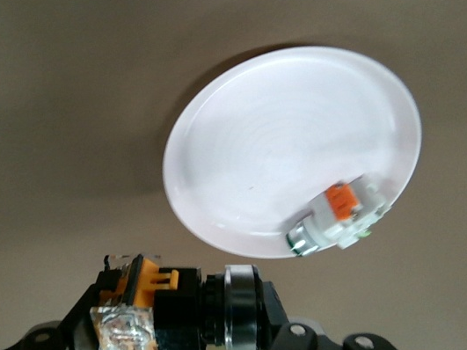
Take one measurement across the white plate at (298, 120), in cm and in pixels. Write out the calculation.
Real span ~ 18.3 cm
Opposite edges: (173, 208), (404, 86)
Span in pixels = sqrt((404 - 173)**2 + (208 - 86)**2) = 261 px
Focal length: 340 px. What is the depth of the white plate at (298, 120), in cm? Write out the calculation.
Distance from the camera = focal length * real span / span in pixels = 340 * 18.3 / 261 = 23.8 cm
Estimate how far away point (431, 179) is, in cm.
28.2
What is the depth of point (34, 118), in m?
0.24
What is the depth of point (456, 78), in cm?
23.1
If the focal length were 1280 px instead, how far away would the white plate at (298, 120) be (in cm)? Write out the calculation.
Distance from the camera = focal length * real span / span in pixels = 1280 * 18.3 / 261 = 89.7 cm
